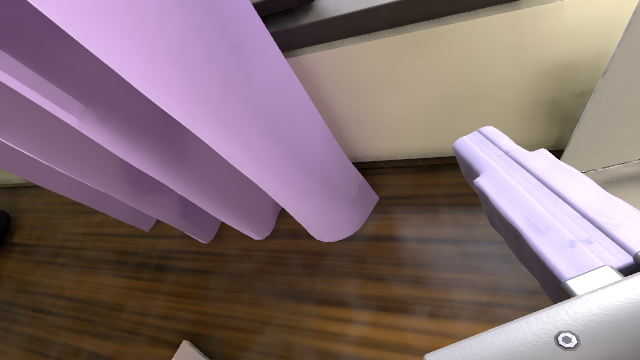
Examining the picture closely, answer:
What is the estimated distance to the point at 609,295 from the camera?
80mm

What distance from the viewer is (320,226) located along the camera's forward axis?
0.484 meters

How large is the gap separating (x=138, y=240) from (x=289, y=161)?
1.691 feet

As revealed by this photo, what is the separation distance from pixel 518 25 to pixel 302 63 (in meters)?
0.216

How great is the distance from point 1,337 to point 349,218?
31.56 inches

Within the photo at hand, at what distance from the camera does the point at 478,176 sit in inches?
6.11

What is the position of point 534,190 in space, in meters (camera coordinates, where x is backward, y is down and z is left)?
(-0.130, 0.004, -0.076)

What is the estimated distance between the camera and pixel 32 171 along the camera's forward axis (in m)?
0.530

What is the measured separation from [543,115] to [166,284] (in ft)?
2.066

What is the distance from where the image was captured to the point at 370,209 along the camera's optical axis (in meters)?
0.528

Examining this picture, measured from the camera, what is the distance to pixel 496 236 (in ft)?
1.528

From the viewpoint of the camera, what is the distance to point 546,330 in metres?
0.081

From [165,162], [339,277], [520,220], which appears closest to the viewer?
[520,220]

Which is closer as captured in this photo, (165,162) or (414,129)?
(165,162)

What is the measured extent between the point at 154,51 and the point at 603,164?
1.492 ft

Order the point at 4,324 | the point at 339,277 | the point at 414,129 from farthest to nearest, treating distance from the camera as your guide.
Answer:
the point at 4,324 > the point at 339,277 > the point at 414,129

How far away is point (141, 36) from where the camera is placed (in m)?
0.237

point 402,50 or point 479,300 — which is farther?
point 479,300

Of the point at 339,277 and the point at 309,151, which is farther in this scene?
the point at 339,277

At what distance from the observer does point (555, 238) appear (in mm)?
110

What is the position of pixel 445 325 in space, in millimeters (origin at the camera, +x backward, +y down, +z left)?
(-443, 174, -150)

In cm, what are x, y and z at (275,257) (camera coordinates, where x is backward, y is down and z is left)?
(-58.5, 12.3, 7.0)

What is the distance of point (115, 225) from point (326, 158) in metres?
0.597
